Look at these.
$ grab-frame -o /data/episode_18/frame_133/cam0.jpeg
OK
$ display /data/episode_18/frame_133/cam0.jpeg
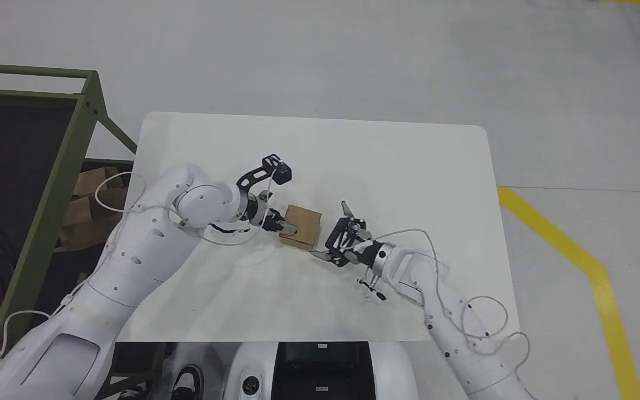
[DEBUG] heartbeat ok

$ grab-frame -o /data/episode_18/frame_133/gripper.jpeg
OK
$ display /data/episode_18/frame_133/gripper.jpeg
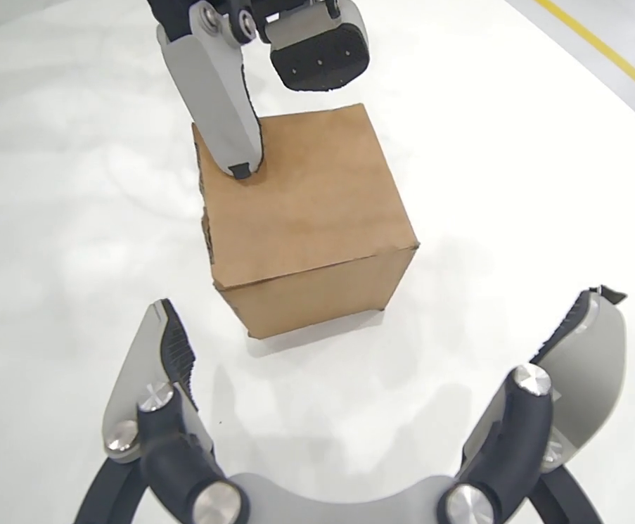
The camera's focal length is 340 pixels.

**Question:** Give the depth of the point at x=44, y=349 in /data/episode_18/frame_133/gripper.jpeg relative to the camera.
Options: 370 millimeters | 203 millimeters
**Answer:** 203 millimeters

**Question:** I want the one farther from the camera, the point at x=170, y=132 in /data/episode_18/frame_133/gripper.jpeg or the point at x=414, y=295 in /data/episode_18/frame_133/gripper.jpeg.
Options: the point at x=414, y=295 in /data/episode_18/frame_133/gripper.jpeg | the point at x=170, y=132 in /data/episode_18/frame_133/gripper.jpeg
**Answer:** the point at x=170, y=132 in /data/episode_18/frame_133/gripper.jpeg

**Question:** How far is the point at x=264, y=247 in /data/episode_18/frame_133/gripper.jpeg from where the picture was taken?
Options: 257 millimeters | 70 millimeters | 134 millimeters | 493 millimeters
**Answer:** 134 millimeters

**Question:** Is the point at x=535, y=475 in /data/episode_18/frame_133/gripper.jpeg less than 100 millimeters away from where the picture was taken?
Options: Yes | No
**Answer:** Yes

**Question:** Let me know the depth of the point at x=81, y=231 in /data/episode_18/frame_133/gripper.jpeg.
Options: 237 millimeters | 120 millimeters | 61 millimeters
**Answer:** 237 millimeters

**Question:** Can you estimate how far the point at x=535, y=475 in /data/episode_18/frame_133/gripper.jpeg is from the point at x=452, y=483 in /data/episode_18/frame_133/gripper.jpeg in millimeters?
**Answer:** 19 millimeters

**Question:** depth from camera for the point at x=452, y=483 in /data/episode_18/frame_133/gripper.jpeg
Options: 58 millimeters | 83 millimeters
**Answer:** 58 millimeters

